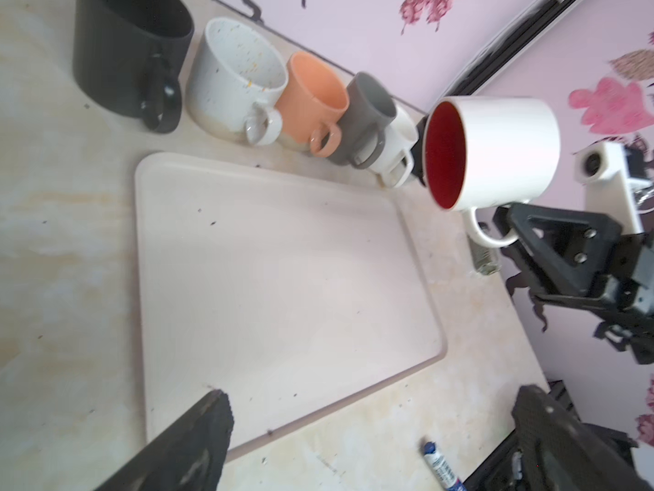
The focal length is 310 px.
Sorting the white mug at column 491, row 152 and the black mug at column 135, row 28 by pixel row counted from the top, smallest first, which ends up first in the list: the white mug at column 491, row 152 or the black mug at column 135, row 28?
[A] the black mug
[B] the white mug
Answer:
[A] the black mug
If someone meant to list the white mug at column 491, row 152 and the black mug at column 135, row 28 from left to right but mistakenly went right to left, which would they name first, the white mug at column 491, row 152 or the black mug at column 135, row 28?
[A] the black mug
[B] the white mug
Answer:
[B] the white mug
If the arm adds an item to the left end of the row formed by the orange speckled mug at column 313, row 102 and the white mug at column 491, row 152, which one does it go next to, the orange speckled mug at column 313, row 102 or the white mug at column 491, row 152?
[A] the white mug
[B] the orange speckled mug
Answer:
[B] the orange speckled mug
In a photo editor, should I drag the orange speckled mug at column 313, row 102 left or right to bring it horizontally closer to the black mug at column 135, row 28?
[A] right
[B] left
Answer:
[B] left
In a depth map coloured red for near and blue for far, would the orange speckled mug at column 313, row 102 be redder than the white mug at column 491, row 152?
[A] yes
[B] no
Answer:
[B] no
